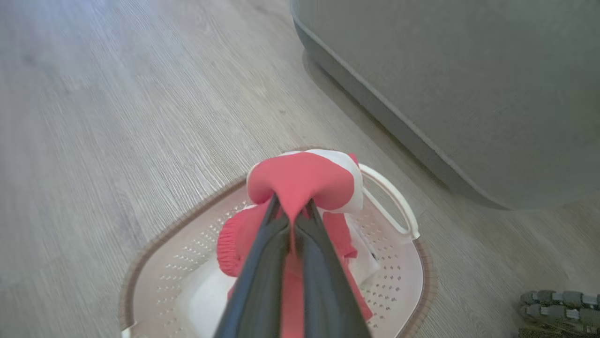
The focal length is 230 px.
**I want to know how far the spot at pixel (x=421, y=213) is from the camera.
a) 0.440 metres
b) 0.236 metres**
a

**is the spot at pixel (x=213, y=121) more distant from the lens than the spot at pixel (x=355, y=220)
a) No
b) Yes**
b

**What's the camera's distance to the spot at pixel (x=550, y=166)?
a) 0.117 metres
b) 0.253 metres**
b

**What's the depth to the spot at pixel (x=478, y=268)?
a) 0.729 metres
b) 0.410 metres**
b

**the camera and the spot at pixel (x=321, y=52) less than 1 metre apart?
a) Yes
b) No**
a

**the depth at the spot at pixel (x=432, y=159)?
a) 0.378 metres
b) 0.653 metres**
a

